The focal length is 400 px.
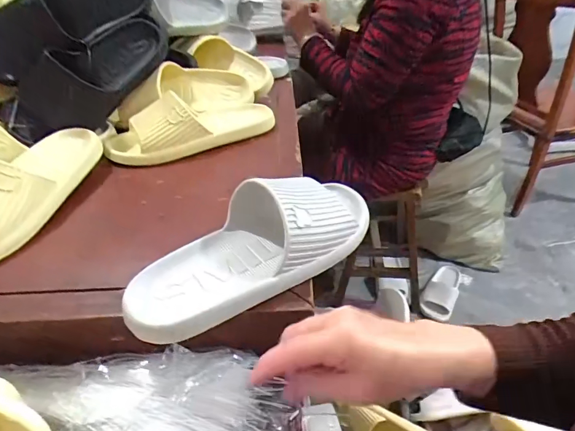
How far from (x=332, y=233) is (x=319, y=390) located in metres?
0.15

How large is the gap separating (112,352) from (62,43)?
44.4 centimetres

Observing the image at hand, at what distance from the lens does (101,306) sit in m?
0.37

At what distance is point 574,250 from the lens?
5.401 feet

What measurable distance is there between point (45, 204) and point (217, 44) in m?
0.43

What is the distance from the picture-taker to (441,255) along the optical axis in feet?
5.14

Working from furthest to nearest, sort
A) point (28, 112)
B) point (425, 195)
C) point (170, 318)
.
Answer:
point (425, 195), point (28, 112), point (170, 318)

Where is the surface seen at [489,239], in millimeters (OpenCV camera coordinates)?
(779, 91, 1534)

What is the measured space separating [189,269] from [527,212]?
186.8 centimetres

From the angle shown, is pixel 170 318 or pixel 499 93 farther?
pixel 499 93

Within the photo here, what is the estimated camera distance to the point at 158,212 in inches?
19.16

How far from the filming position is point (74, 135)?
574 mm

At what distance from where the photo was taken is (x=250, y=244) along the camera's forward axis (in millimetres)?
410

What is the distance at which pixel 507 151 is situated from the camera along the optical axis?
2067 millimetres

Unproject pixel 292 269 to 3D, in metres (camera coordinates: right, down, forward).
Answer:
(0.005, 0.050, 0.370)

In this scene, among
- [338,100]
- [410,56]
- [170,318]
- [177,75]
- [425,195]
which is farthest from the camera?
[425,195]

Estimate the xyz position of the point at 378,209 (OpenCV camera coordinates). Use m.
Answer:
(0.345, -0.022, 1.519)

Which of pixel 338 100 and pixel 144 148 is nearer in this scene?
pixel 144 148

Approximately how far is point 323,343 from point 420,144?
952 mm

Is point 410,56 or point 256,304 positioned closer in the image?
point 256,304

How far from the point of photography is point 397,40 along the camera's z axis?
800 mm

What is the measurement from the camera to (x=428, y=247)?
1.56 metres

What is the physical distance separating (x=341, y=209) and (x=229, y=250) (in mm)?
123
